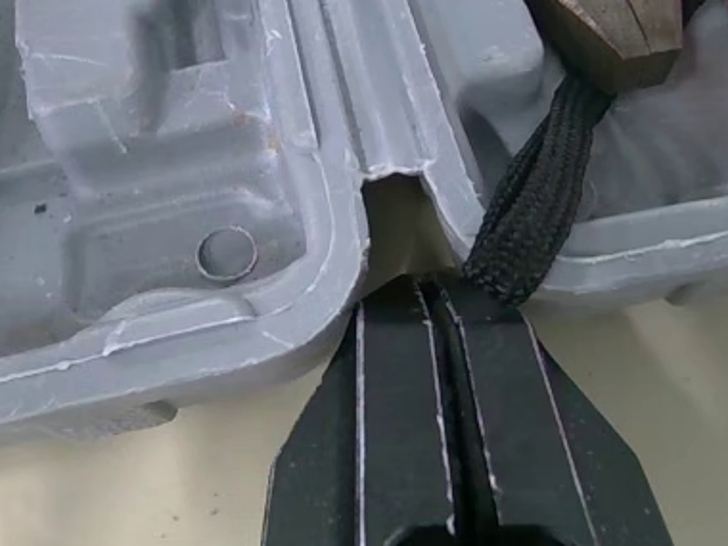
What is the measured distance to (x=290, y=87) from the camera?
0.310ft

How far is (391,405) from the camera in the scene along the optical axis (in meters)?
0.067

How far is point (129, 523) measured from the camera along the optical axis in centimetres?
11.0

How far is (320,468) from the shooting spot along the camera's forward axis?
0.063m

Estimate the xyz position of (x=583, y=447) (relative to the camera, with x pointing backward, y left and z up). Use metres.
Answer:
(-0.064, -0.019, -0.015)

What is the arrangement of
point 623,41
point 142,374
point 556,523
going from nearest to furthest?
1. point 556,523
2. point 142,374
3. point 623,41

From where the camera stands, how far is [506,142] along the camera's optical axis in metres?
0.102

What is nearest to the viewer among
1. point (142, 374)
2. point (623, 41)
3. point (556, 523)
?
point (556, 523)

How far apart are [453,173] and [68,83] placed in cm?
5.5

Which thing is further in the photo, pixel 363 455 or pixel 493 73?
pixel 493 73

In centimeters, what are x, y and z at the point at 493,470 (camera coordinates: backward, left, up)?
(-6.1, -1.1, -1.6)

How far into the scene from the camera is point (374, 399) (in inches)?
2.66

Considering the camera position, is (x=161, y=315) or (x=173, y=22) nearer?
(x=161, y=315)

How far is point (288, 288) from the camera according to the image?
3.25 inches

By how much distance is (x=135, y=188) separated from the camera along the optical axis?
108mm

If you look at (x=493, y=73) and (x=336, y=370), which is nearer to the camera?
(x=336, y=370)

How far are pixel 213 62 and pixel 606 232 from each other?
0.062m

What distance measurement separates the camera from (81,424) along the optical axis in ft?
0.282

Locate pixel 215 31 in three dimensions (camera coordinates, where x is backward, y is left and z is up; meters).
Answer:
(-0.113, 0.023, 0.037)

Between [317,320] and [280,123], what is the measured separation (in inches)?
1.10

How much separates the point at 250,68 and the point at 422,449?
0.212 ft

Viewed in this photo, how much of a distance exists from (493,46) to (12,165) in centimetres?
7.3
